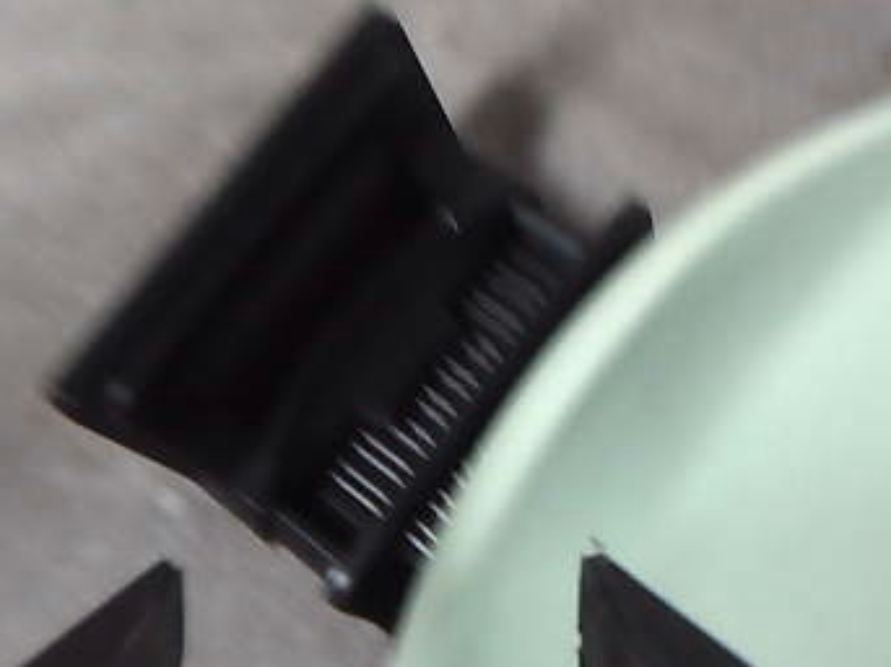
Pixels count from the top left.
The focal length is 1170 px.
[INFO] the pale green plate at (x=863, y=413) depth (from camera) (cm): 20.1
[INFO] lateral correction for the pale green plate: right
